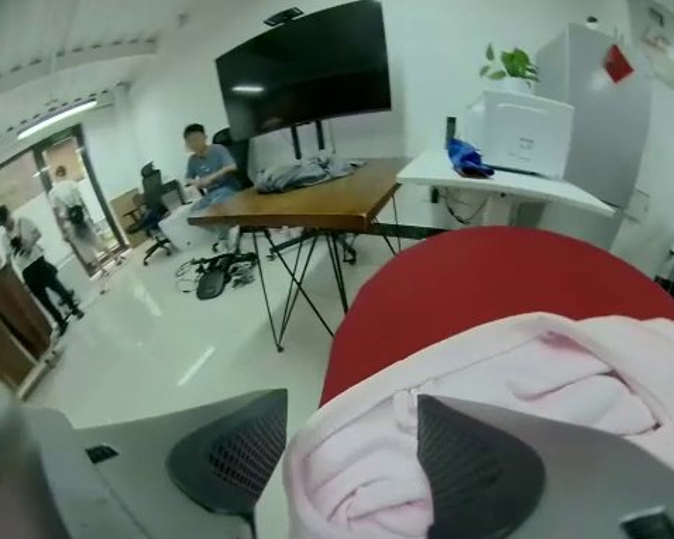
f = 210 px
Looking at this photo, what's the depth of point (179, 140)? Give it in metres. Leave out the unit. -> 2.230
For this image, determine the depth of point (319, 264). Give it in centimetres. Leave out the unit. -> 166.9
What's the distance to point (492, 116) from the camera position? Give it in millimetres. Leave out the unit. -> 468
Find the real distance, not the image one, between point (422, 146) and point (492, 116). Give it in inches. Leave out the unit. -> 39.6
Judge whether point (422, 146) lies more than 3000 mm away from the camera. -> no
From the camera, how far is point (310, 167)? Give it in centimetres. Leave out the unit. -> 67.0
